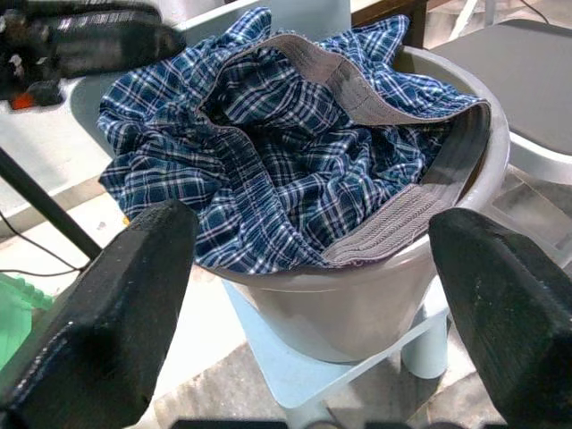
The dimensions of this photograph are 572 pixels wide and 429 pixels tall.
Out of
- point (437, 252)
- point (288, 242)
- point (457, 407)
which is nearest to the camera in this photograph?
point (437, 252)

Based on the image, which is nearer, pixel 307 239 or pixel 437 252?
pixel 437 252

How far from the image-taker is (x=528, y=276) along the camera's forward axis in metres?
0.066

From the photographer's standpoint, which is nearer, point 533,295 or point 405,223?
point 533,295

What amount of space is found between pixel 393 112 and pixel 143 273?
0.720 ft

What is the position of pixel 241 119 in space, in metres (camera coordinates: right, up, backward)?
(-0.034, 0.070, -0.274)

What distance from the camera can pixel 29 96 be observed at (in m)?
0.192

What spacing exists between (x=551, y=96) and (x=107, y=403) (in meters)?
0.674

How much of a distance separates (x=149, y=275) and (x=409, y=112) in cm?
23.6

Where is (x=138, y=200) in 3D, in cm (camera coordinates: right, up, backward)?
(-10.0, 0.7, -24.3)

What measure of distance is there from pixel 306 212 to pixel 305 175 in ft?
0.140

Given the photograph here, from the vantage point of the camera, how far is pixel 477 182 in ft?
0.772

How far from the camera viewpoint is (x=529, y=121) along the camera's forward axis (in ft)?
1.668

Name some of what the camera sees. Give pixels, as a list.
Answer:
- round grey tub (393, 281)

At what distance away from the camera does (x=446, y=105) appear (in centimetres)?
25.0

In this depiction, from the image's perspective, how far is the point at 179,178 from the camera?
25.0cm

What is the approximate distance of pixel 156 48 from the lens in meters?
0.202

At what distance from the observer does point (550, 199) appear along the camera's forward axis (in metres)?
0.925
